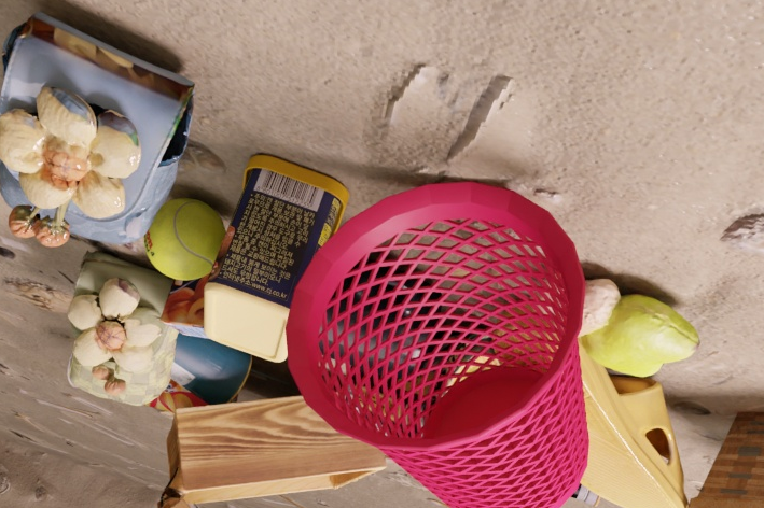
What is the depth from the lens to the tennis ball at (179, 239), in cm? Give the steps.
Edge pixels: (184, 197), (184, 281)
True size parallel to the image plane ≈ 6.6 cm
Size in pixels = 281 - 197 = 84 px
Focal length ≈ 990 px
Distance = focal length · true size / size in pixels = 990 · 6.6 / 84 = 77.8 cm
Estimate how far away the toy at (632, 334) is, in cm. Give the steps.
Edge pixels: (579, 334), (699, 335)
True size parallel to the image plane ≈ 8.5 cm
Size in pixels = √((699 - 579)² + (335 - 334)²) = 120 px
Distance = focal length · true size / size in pixels = 990 · 8.5 / 120 = 70.1 cm
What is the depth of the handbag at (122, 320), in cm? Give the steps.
Edge pixels: (120, 259), (120, 402)
True size parallel to the image plane ≈ 14.5 cm
Size in pixels = 402 - 259 = 143 px
Distance = focal length · true size / size in pixels = 990 · 14.5 / 143 = 100.4 cm
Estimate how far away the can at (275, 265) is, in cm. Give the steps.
Edge pixels: (303, 166), (238, 350)
True size parallel to the image plane ≈ 14.4 cm
Size in pixels = √((303 - 238)² + (350 - 166)²) = 195 px
Distance = focal length · true size / size in pixels = 990 · 14.4 / 195 = 73.1 cm
